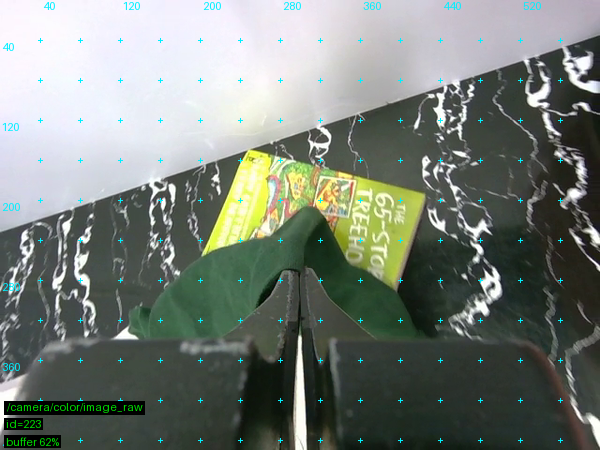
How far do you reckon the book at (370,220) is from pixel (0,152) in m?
0.370 meters

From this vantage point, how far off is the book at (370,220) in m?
0.345 meters

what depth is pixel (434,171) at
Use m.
0.361 meters

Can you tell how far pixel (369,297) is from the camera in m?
0.294 meters

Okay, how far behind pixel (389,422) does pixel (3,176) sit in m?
0.372 meters

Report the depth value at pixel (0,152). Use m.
0.359 meters

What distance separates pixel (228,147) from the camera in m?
0.424 meters

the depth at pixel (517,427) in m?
0.029 meters

